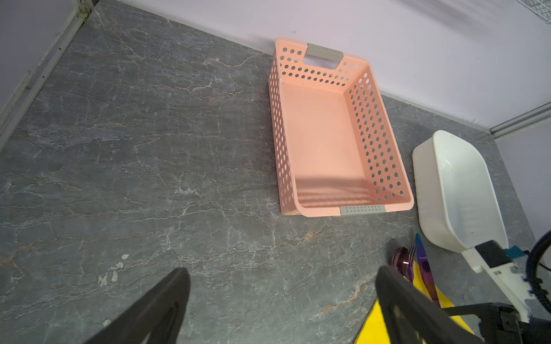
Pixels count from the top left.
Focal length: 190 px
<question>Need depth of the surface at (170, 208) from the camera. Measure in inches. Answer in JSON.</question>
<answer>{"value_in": 11}</answer>
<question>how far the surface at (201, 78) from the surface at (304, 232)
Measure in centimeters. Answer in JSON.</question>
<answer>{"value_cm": 32}</answer>
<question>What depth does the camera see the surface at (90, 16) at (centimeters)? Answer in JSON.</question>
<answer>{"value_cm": 33}</answer>
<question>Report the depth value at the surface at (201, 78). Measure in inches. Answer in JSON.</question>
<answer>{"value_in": 14}</answer>
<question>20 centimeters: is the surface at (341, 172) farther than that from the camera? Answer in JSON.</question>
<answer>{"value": true}</answer>
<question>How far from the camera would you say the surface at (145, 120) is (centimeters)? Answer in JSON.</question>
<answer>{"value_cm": 30}</answer>
